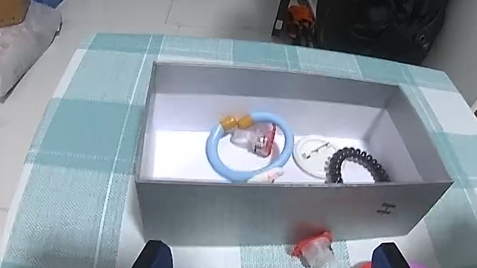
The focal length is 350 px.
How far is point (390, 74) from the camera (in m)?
0.383
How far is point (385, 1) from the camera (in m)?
0.489
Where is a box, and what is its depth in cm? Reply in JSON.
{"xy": [190, 206], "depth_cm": 16.9}
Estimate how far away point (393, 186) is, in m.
0.183
